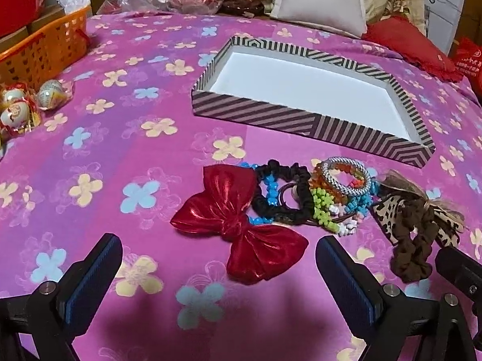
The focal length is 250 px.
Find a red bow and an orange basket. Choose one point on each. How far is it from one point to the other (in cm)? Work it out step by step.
Red bow: pixel (265, 251), depth ≈ 17.5 cm
Orange basket: pixel (40, 56), depth ≈ 34.2 cm
Gap in the image plane ≈ 46.7 cm
Depth gap = 34.2 − 17.5 = 16.7 cm
Straight-line distance = √(gap in the image plane² + depth gap²) = √(46.7² + 16.7²) = 49.6 cm
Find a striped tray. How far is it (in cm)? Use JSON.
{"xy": [245, 110], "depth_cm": 27.8}
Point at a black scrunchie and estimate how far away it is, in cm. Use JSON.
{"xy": [296, 173], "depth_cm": 23.0}
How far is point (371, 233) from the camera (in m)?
0.197
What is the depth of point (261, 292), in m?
0.167
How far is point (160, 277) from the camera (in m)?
0.173
